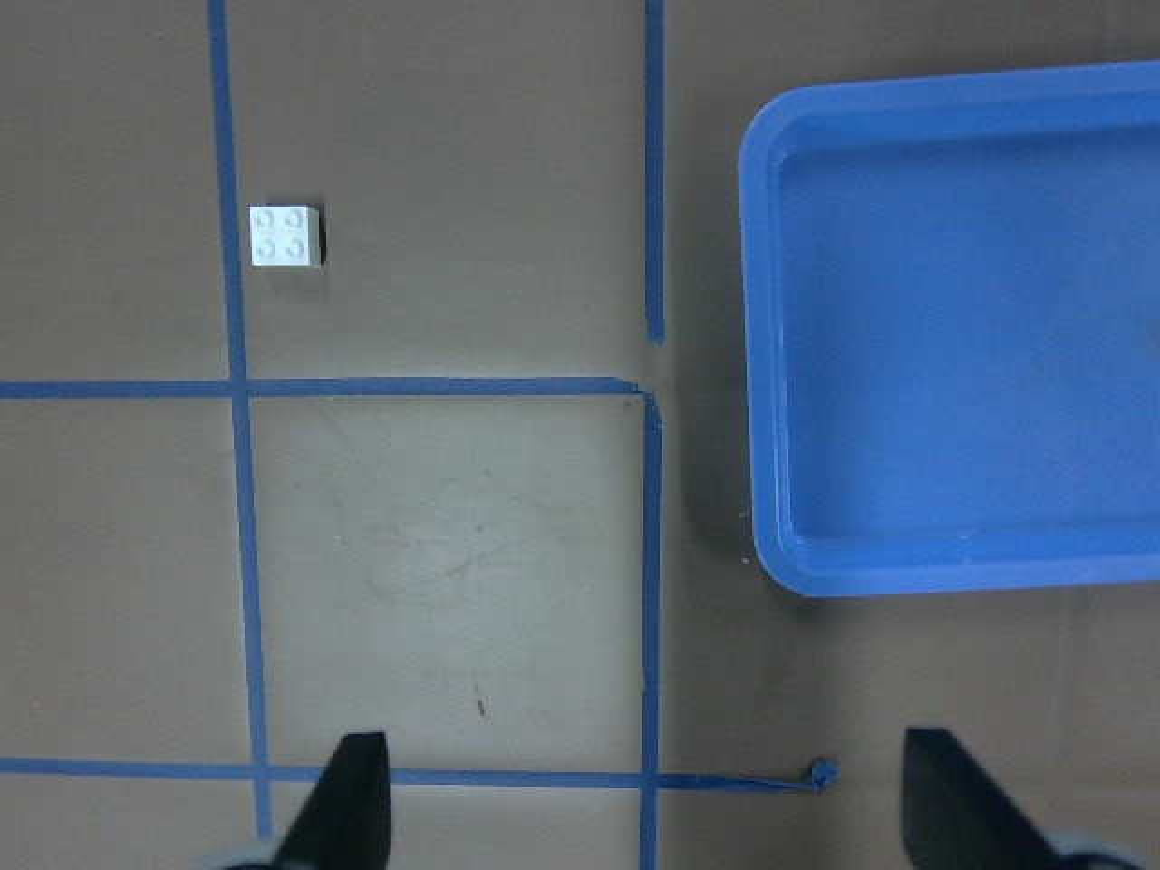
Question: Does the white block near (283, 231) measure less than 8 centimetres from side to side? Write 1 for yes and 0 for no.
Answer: 1

